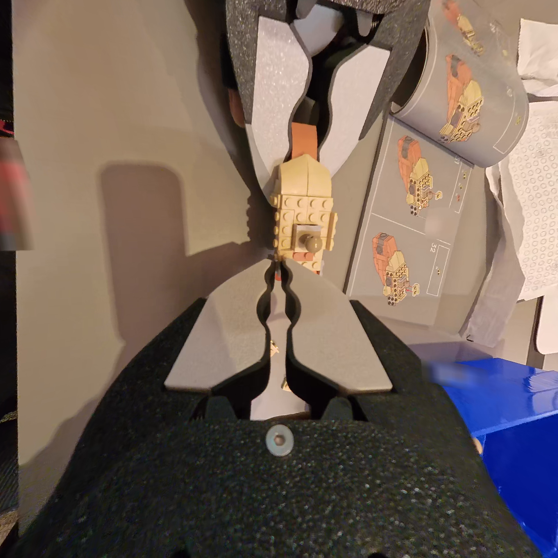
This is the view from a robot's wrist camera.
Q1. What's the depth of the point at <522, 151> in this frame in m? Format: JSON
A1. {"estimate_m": 0.262}

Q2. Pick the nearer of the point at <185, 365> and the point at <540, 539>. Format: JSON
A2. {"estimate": "point at <185, 365>"}

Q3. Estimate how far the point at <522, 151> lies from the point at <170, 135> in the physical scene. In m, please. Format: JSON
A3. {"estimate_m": 0.364}

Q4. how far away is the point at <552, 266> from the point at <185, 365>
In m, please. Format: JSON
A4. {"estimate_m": 0.415}

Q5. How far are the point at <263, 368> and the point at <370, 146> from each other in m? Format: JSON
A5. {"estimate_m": 0.228}

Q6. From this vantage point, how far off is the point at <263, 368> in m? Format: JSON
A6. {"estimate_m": 0.071}

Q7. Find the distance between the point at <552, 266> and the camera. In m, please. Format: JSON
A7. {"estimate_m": 0.280}

